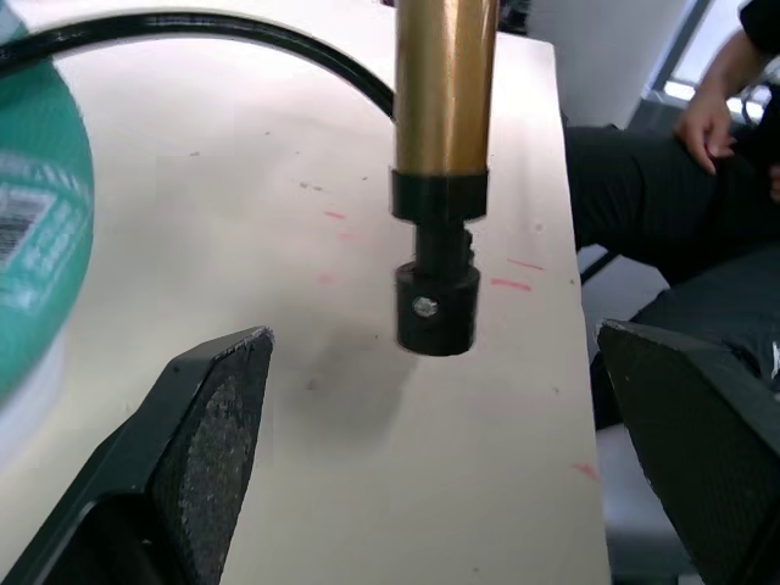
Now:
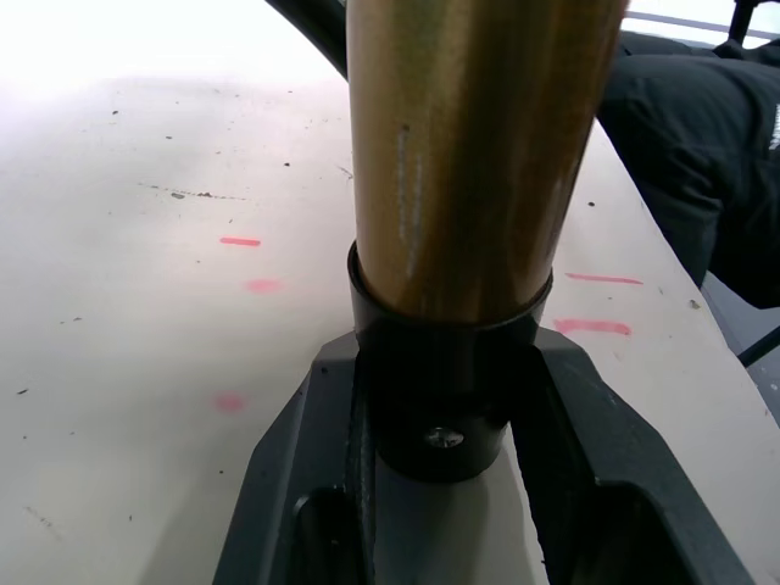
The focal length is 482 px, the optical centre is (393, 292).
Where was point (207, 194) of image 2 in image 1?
[318, 188]
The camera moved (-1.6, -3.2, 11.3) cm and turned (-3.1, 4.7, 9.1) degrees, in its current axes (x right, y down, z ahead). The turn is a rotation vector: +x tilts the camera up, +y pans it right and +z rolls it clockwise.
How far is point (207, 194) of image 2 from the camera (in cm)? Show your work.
Same point in image 1: (318, 188)
Lens distortion: small
With the camera's turn undone = (318, 188) rotated by (3.1, -4.7, -9.1) degrees = (258, 175)
Disparity in x = 258 − 207 = 51 px
Pixels from centre = 258 − 393 = -135 px
Depth = (focal length × move right − pixels from centre × move ahead) ÷ disparity = (482 × (-1.6) − (-135) × 11.3) ÷ 51 = (-771.2 − (-1525.5)) ÷ 51 = 754.3 ÷ 51 = 14.8 cm
